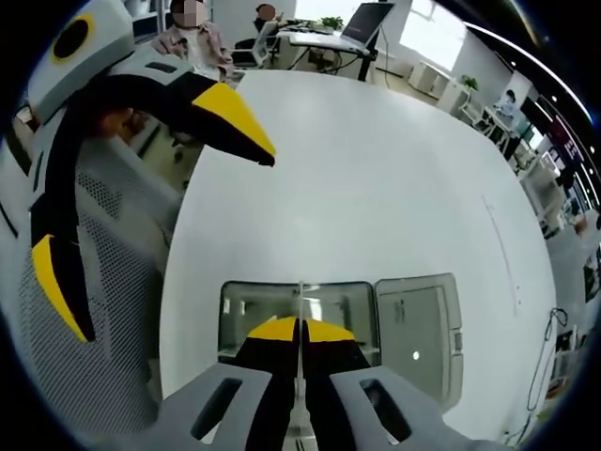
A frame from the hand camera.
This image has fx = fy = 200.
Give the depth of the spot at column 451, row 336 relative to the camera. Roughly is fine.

Roughly 0.14m.

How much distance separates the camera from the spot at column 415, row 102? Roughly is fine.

Roughly 0.49m.

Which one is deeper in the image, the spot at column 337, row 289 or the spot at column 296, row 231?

The spot at column 296, row 231.

